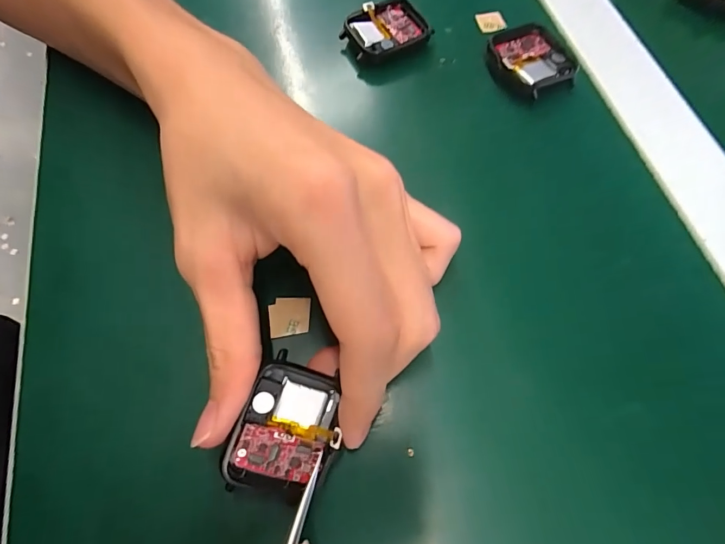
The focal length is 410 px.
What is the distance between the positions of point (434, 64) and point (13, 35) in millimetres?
1580

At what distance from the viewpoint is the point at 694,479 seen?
0.610 feet

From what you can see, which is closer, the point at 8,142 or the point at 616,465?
the point at 616,465

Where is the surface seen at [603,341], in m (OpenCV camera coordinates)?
(0.131, 0.038, 0.223)

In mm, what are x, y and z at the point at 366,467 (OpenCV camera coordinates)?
(2, 125, 261)

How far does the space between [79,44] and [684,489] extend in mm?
356

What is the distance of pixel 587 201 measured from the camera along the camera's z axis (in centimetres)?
22.0

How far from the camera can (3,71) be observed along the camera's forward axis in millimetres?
1220

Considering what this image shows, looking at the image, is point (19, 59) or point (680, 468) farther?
point (19, 59)

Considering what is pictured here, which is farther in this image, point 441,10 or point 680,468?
point 441,10

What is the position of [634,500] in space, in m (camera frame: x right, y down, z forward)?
(0.133, 0.112, 0.201)

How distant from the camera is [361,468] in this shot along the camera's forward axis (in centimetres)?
26.1

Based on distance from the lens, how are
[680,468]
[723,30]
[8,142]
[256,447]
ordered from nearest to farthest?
1. [256,447]
2. [680,468]
3. [723,30]
4. [8,142]

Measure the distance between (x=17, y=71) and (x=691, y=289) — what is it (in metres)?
1.691

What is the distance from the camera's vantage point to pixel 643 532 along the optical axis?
19.4 cm

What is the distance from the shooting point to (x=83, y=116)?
0.227 metres

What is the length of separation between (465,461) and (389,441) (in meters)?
0.048

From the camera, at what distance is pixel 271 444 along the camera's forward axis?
5.64 inches

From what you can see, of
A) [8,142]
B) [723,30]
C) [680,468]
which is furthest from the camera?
[8,142]

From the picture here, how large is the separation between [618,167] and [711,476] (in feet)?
0.488

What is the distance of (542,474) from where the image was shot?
231 mm

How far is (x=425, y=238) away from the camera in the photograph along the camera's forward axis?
167mm
